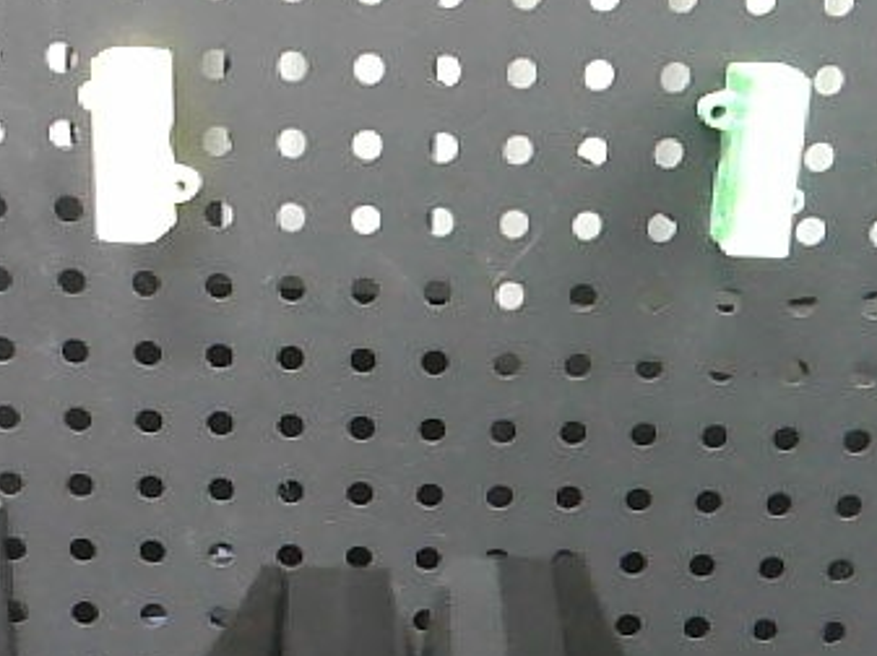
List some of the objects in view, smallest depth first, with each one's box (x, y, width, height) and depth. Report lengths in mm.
1. green plastic clip: [697, 62, 115, 196]; 251 mm
2. white plastic clip: [78, 47, 125, 198]; 256 mm

